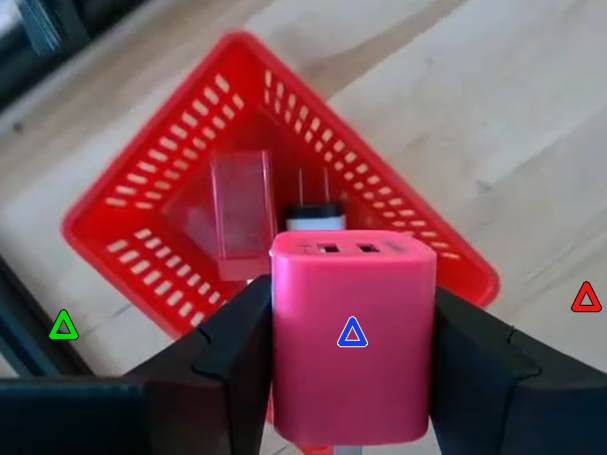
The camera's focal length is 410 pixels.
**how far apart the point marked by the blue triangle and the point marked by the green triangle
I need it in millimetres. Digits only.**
214

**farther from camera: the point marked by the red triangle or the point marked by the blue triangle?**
point marked by the red triangle

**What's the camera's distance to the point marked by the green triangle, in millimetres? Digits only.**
232

